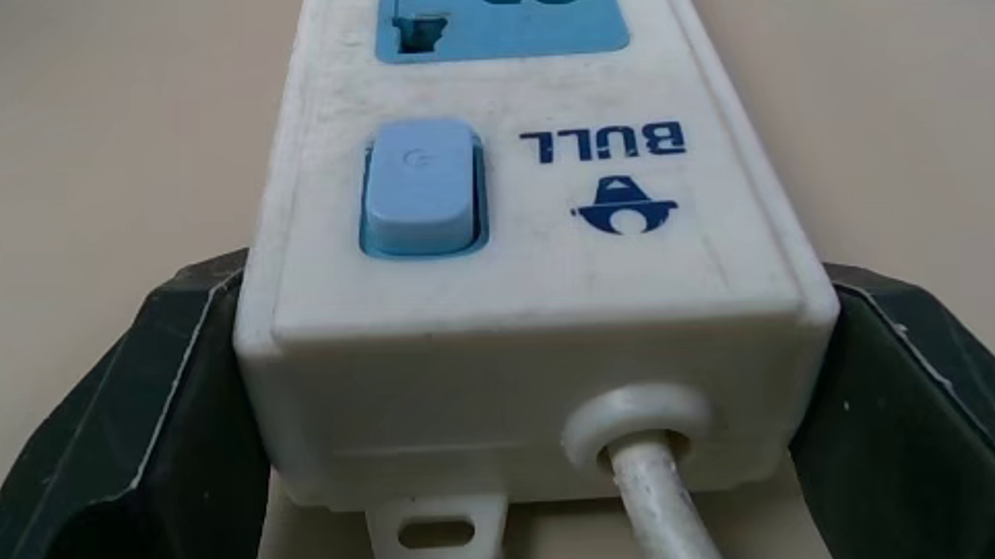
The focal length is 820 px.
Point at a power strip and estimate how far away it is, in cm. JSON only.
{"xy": [531, 254], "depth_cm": 7.8}
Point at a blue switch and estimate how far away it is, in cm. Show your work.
Position in the image: (420, 188)
Opposite edges: (366, 187), (475, 187)
Size in pixels = 475 - 366 = 109 px
Physical size ≈ 1.1 cm
Distance = focal length × physical size / size in pixels = 820 × 1.1 / 109 = 8.3 cm
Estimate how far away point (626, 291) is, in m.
0.074
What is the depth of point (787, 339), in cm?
7.2
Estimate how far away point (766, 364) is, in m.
0.074
